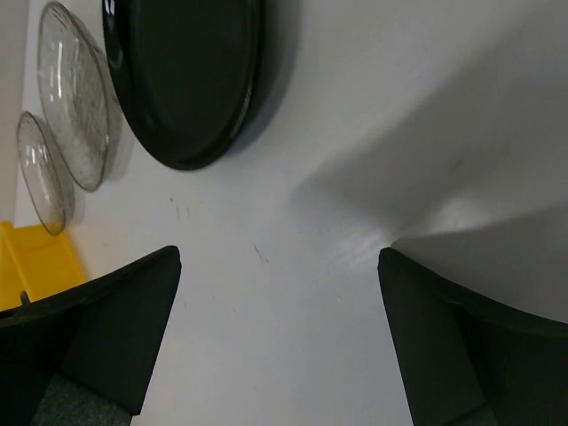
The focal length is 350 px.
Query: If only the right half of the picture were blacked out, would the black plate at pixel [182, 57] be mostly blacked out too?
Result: No.
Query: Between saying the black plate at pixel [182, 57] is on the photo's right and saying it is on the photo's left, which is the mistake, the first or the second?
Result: The first.
